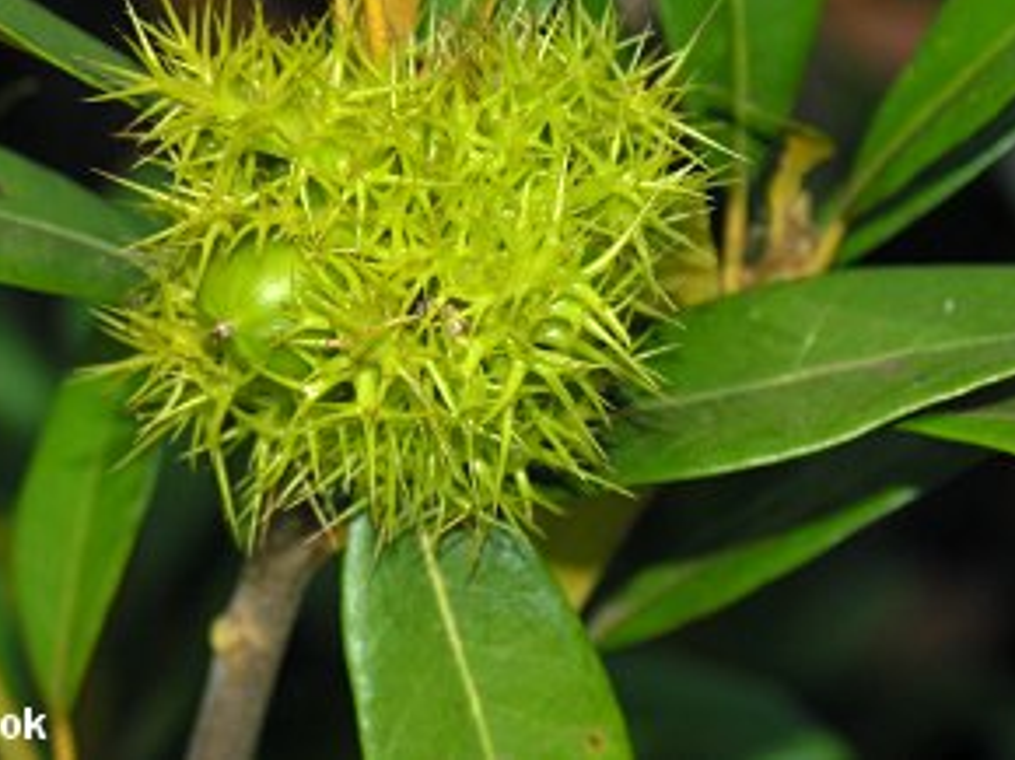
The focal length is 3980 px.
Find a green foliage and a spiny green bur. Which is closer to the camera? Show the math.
Green foliage: at (75, 530), depth ≈ 34.4 cm
Spiny green bur: at (400, 264), depth ≈ 28.4 cm
Comparison: 28.4 < 34.4
Answer: spiny green bur
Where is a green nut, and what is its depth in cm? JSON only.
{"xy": [253, 292], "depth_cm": 28.6}
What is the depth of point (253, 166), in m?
0.290
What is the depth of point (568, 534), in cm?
32.9
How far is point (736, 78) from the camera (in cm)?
34.0
